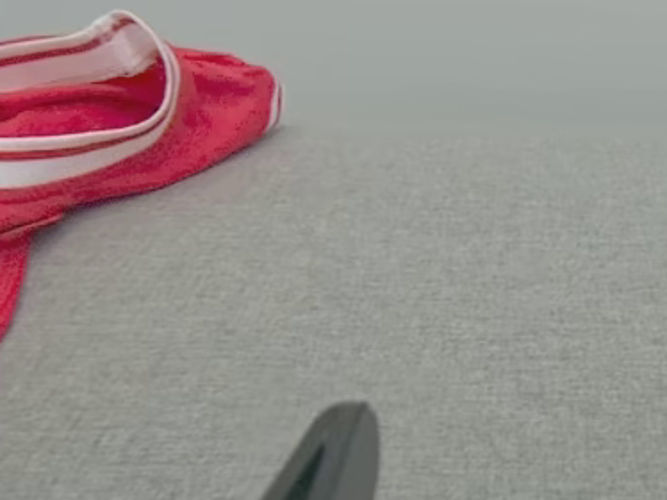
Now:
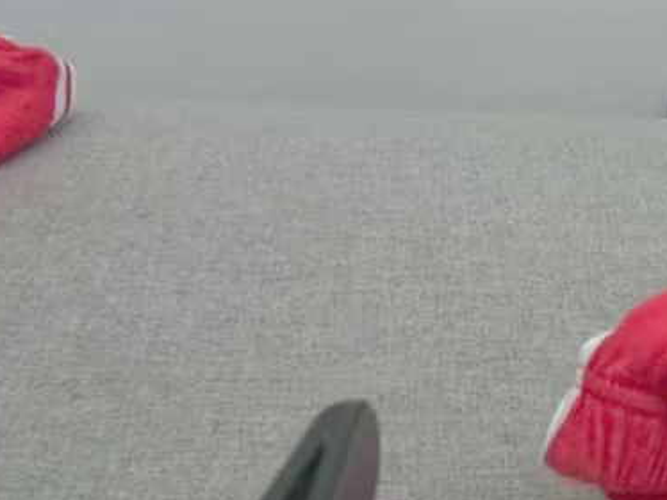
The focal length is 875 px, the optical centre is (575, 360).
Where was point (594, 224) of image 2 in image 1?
out of view
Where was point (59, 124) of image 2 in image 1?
[271, 131]
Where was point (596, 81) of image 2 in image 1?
out of view
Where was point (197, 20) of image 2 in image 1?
[353, 73]
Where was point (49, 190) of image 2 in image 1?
[270, 174]
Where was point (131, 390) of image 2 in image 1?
[354, 304]
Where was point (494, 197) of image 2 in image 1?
[633, 179]
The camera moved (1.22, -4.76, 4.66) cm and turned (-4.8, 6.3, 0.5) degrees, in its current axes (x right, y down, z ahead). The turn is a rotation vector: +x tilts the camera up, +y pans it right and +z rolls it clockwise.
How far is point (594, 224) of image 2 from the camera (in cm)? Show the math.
Same point in image 1: out of view, so can't triangulate
Depth by eye ≈ 30.0 cm
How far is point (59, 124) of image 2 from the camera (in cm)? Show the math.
Same point in image 1: (271, 131)
Lens distortion: too large to triangulate
Depth by eye ≈ 33.7 cm
